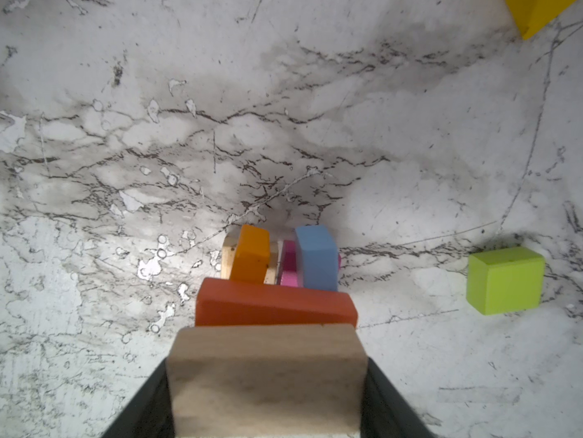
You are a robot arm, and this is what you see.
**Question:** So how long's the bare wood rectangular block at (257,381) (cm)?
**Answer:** Approx. 5.9 cm.

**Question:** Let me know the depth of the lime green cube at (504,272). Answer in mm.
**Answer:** Approx. 147 mm.

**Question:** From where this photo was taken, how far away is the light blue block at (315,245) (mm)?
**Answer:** Approx. 116 mm.

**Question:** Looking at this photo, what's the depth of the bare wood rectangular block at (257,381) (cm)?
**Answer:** Approx. 8.3 cm.

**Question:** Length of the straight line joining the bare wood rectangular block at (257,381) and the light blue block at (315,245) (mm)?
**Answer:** Approx. 53 mm.

